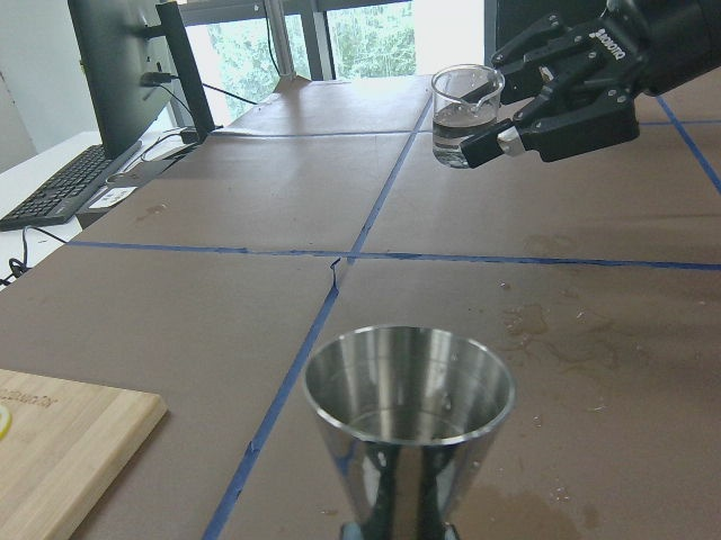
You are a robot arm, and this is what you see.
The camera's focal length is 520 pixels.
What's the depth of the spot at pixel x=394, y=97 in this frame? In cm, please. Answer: 110 cm
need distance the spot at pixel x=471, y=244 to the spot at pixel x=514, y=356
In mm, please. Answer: 177 mm
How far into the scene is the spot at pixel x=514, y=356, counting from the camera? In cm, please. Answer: 42 cm
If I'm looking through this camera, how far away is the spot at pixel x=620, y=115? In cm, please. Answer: 29 cm
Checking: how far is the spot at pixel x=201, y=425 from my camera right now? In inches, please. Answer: 16 in
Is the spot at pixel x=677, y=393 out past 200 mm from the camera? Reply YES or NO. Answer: YES
